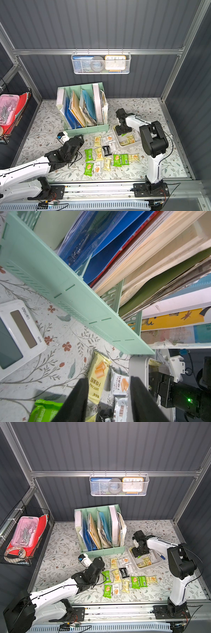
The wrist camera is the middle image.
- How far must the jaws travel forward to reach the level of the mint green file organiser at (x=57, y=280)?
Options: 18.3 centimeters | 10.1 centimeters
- 10.1 centimeters
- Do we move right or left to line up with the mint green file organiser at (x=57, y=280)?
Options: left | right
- left
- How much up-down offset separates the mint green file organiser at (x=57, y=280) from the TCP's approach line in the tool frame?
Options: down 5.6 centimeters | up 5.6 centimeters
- up 5.6 centimeters
